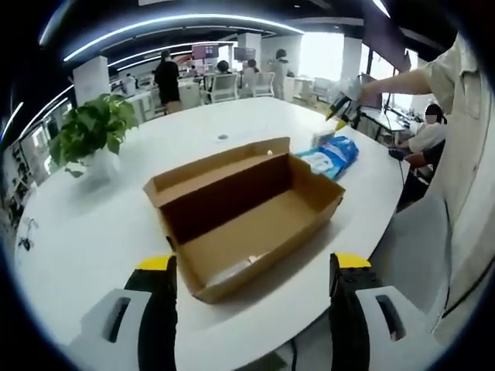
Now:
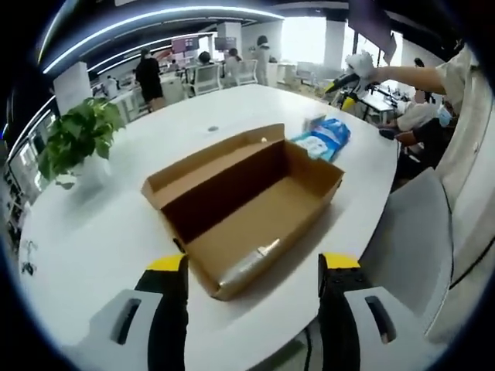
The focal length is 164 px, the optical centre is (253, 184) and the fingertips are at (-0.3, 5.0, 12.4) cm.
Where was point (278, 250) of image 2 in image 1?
[268, 260]
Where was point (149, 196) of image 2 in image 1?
[151, 194]
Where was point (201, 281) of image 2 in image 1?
[186, 280]
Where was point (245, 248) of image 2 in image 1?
[238, 255]
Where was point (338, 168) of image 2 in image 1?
[338, 185]
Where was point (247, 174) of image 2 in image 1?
[249, 183]
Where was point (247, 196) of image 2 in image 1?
[249, 205]
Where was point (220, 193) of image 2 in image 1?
[220, 199]
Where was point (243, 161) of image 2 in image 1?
[245, 171]
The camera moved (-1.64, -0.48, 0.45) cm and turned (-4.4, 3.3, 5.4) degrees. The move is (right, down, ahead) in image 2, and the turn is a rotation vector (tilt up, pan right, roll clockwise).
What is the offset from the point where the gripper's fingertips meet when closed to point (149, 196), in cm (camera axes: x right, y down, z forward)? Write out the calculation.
Match in image 1: (151, 194)
Lens distortion: large, but it mostly cancels out here
Corrected for the turn = (151, 194) rotated by (4.4, -3.3, -5.4) degrees = (139, 192)
Shift in x = 139 - 149 = -10 px
Pixels from centre = 139 - 253 = -114 px
Depth = (focal length * move right - pixels from centre * move ahead) / shift = (164 * (-1.64) - (-114) * 0.45) / (-10) = (-268.96 - (-51.3)) / (-10) = -217.66 / (-10) = 21.8 cm
Right of the camera ≈ -16.3 cm
Down from the camera ≈ 2.0 cm
Offset = (right, down, depth) - fingertips = (-16.3, 2.0, 21.8) - (-0.3, 5.0, 12.4) = (-16.0, -3.0, 9.4) cm
Is that point where the fingertips would close? no
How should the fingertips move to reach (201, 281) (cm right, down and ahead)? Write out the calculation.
Match in image 1: (186, 280)
Lens distortion: too large to triangulate
Depth by eye ≈ 15.2 cm
Right of the camera ≈ -5.8 cm
Down from the camera ≈ 10.9 cm
Offset = (right, down, depth) - fingertips = (-5.8, 10.9, 15.2) - (-0.3, 5.0, 12.4) = (-5.5, 5.9, 2.8) cm
Is that point where the fingertips would close? no
